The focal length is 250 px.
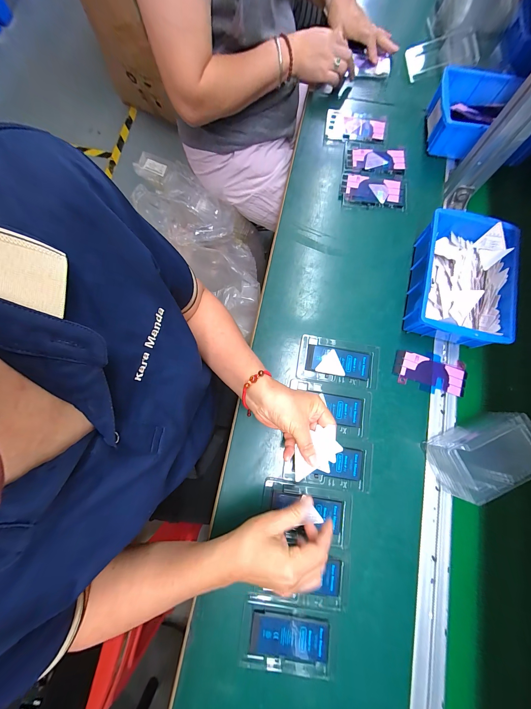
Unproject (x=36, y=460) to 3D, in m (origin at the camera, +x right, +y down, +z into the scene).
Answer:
(-0.163, 0.076, 0.181)

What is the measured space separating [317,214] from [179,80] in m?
0.34

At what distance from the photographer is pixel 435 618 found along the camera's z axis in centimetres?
34.2

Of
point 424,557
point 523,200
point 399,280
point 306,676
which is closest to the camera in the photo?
point 306,676

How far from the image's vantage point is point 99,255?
0.19 metres

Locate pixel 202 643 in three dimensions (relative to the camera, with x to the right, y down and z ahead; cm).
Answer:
(-8.5, 39.0, 34.0)

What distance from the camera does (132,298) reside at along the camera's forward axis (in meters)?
0.22

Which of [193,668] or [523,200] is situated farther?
[523,200]

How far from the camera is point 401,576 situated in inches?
14.24

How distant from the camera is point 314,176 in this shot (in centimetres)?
48.8

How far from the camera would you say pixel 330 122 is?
0.50 m

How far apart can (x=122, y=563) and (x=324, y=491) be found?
0.27 metres

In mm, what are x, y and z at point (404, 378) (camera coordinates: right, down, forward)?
(223, 38, 402)

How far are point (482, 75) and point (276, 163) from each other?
16.57 inches

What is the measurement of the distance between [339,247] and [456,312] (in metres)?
0.22

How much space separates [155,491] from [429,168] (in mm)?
719

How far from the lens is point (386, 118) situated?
0.51 meters

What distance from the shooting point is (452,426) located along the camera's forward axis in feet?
1.29

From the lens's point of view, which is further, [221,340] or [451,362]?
[451,362]

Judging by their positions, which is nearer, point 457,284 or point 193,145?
point 457,284

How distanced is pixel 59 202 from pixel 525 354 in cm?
90.6

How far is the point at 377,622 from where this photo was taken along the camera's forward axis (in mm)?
344

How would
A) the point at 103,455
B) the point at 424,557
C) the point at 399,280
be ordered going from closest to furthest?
the point at 103,455, the point at 424,557, the point at 399,280
